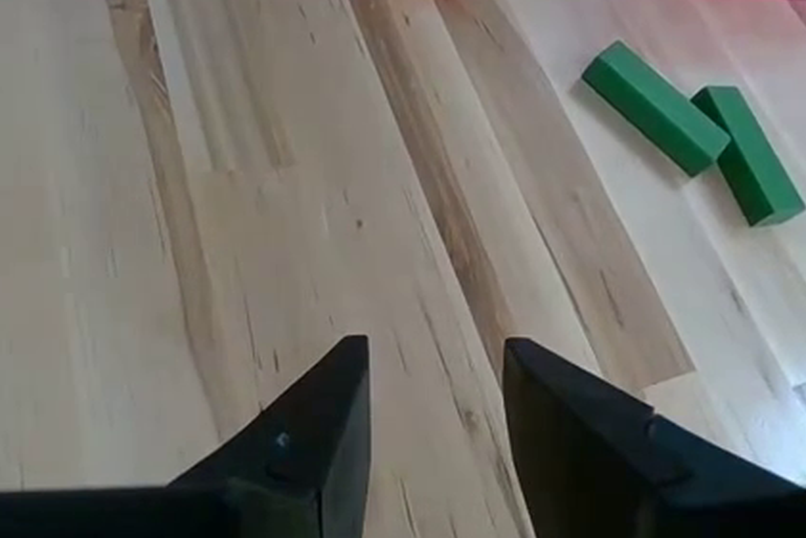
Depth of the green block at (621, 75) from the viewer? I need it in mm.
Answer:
297
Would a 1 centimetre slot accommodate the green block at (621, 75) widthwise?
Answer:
No
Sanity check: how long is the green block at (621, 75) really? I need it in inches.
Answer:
2.9
